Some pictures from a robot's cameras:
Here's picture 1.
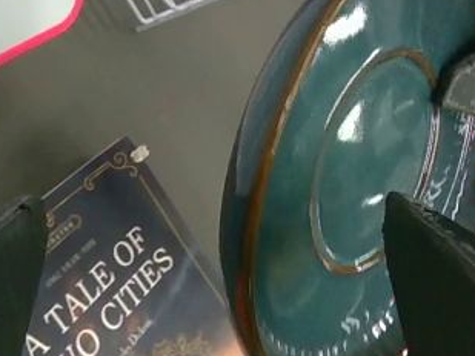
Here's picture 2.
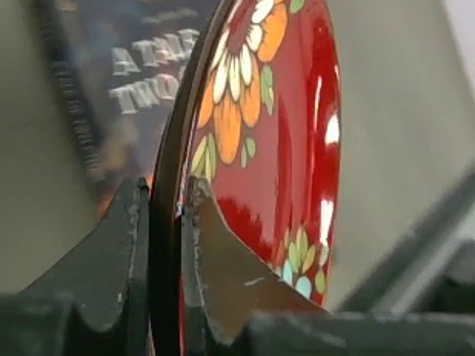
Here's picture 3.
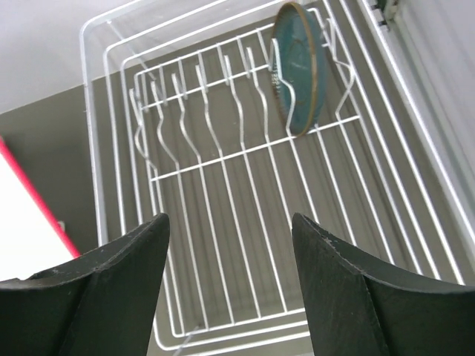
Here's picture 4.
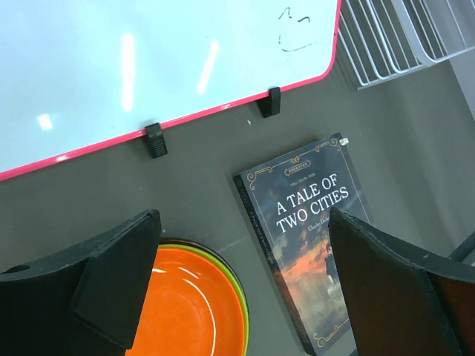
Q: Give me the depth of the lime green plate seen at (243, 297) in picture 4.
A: 26.8 centimeters
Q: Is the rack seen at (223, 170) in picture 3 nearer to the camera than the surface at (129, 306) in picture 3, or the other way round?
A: The surface at (129, 306) in picture 3
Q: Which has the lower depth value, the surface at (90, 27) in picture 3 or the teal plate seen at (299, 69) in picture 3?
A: The teal plate seen at (299, 69) in picture 3
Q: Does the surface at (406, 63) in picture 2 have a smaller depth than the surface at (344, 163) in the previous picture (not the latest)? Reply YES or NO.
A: NO
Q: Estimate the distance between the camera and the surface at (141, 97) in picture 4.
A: 24.2 centimeters
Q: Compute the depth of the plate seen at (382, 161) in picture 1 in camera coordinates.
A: 18.5 centimeters
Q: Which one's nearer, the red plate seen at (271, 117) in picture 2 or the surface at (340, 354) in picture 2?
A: The surface at (340, 354) in picture 2
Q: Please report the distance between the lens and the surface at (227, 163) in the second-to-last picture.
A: 37.9 centimeters
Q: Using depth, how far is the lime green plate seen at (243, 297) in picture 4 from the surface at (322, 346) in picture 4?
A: 11.5 centimeters
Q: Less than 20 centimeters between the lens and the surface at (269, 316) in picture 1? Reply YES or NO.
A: YES
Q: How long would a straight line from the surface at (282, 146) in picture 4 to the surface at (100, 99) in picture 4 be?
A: 20.7 centimeters
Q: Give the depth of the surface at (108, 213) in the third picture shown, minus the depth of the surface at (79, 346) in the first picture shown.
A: 11.8 centimeters
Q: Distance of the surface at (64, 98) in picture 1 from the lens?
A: 36.0 centimeters
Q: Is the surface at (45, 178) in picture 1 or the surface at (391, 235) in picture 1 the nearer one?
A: The surface at (391, 235) in picture 1
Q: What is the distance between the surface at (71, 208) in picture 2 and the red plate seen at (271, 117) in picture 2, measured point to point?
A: 12.1 centimeters
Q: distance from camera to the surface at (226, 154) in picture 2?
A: 17.5 centimeters
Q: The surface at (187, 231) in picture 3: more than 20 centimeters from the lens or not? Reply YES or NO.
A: YES
